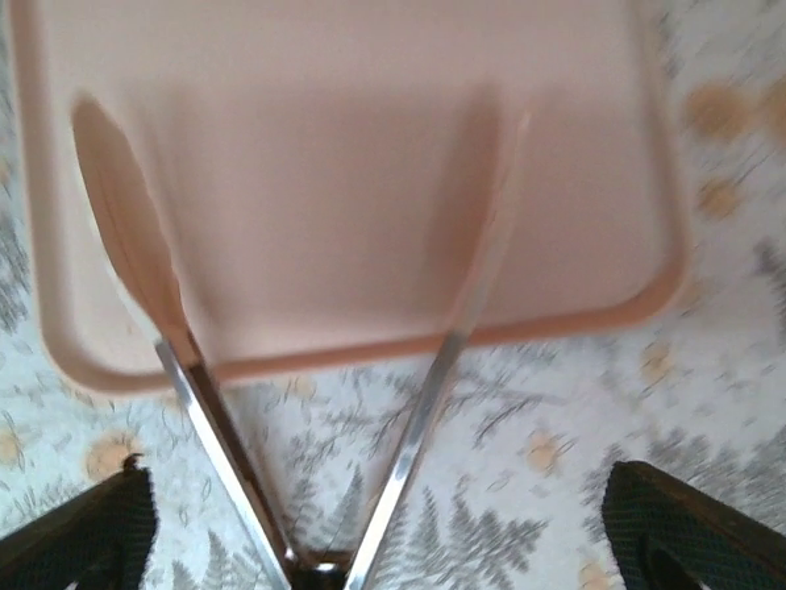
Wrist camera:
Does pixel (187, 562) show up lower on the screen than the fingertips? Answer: Yes.
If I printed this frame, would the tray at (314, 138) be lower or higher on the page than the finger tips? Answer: Higher.
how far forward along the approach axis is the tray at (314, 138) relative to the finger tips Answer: 16 cm.
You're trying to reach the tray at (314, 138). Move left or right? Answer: Left.
